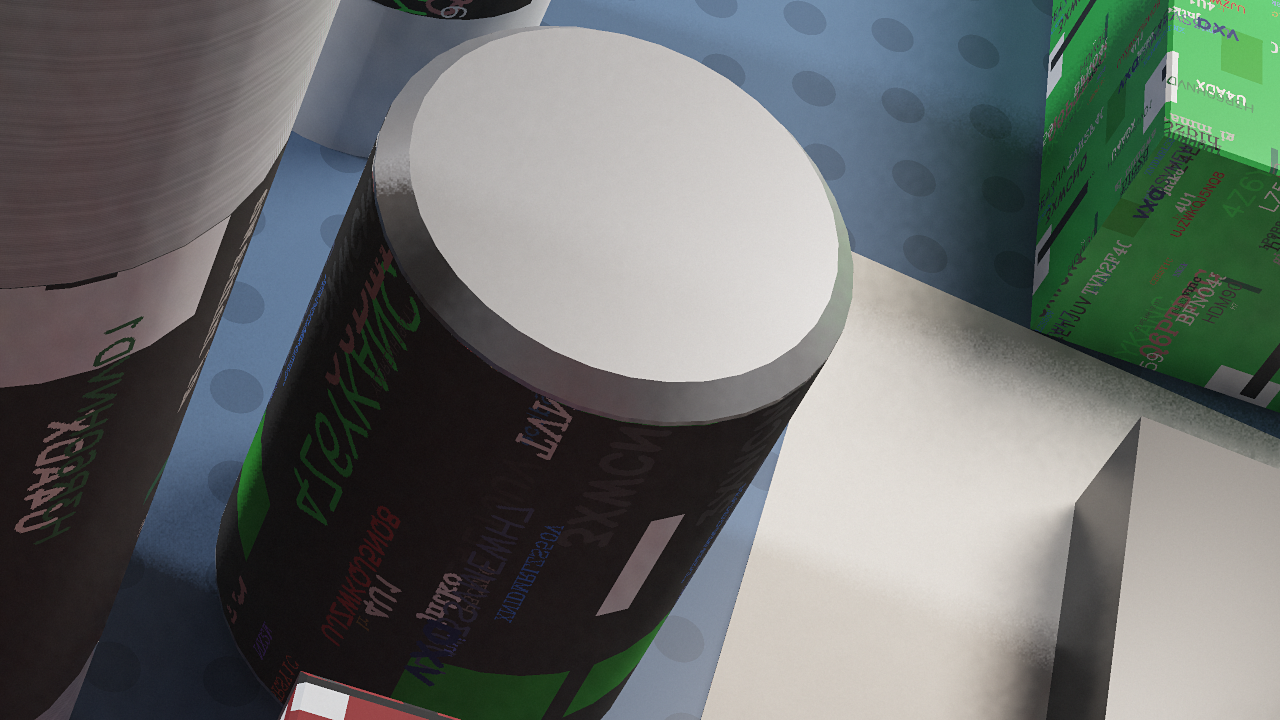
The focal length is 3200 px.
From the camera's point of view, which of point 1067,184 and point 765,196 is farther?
point 1067,184

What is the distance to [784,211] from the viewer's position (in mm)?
475

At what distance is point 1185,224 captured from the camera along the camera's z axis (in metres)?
0.61

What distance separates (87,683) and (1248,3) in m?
0.26

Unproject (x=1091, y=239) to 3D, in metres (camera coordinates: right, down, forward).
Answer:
(0.086, -0.023, 0.613)

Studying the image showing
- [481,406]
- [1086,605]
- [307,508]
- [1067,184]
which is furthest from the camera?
[1067,184]

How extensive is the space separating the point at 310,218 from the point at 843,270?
0.488 feet

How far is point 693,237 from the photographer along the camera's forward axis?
0.47 m

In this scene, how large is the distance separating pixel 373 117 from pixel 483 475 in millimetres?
151

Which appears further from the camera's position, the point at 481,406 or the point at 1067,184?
the point at 1067,184

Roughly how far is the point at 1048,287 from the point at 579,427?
20.4cm

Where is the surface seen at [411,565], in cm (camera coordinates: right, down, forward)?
(-3.4, 3.1, 48.1)

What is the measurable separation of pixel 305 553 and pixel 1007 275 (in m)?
0.20

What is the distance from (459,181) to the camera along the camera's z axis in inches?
18.00

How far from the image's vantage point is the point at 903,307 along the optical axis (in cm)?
62.7

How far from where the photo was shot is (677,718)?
21.67 inches

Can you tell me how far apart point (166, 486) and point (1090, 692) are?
0.536 feet

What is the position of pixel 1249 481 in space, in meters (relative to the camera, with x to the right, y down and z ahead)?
(0.112, 0.022, 0.588)

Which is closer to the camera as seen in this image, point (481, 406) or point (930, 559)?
point (481, 406)

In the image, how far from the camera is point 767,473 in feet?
1.94

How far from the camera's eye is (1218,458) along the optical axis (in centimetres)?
58.9

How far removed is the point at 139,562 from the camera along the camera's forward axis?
53.3cm

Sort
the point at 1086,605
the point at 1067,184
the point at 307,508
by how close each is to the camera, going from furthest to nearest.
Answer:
the point at 1067,184 → the point at 1086,605 → the point at 307,508
